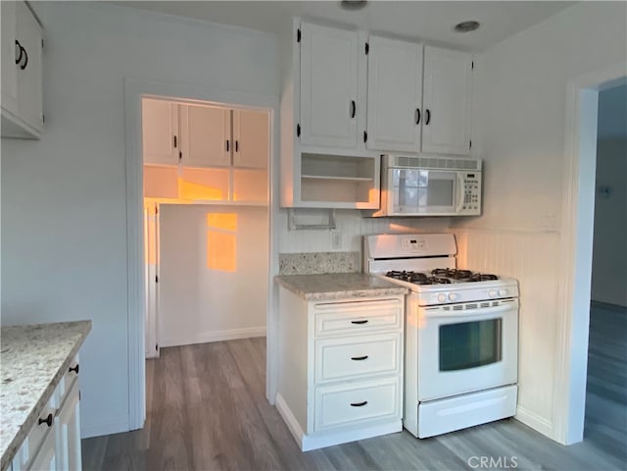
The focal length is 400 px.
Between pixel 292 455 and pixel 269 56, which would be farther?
pixel 269 56

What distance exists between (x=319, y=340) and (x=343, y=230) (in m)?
0.94

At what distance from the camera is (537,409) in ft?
8.06

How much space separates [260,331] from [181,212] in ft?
5.07

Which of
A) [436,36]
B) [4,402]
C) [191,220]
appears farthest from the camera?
[191,220]

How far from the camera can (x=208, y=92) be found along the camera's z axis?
2520 millimetres

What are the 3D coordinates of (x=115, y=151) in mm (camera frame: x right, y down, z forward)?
(-1174, -496, 2348)

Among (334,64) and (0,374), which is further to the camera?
(334,64)

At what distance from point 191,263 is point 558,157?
333 cm

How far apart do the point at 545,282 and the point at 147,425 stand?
261 centimetres

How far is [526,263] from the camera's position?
99.1 inches

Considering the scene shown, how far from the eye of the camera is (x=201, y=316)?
4.20m

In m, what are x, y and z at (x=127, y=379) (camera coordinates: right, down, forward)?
(-1.14, 0.88, 2.44)

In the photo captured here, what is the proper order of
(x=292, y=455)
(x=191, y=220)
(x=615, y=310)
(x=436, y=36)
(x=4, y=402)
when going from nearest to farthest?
(x=4, y=402), (x=292, y=455), (x=436, y=36), (x=191, y=220), (x=615, y=310)

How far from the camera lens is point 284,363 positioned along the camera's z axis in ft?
8.84

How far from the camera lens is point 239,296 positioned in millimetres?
4344

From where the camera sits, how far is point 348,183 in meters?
2.92

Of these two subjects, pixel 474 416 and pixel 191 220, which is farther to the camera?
pixel 191 220

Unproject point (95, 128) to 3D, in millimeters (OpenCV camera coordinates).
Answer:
(-1267, -624, 2307)

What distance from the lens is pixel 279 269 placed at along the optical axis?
108 inches

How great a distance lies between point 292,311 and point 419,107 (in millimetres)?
1617

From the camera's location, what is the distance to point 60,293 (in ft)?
7.48

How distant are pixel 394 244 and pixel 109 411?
7.02 feet
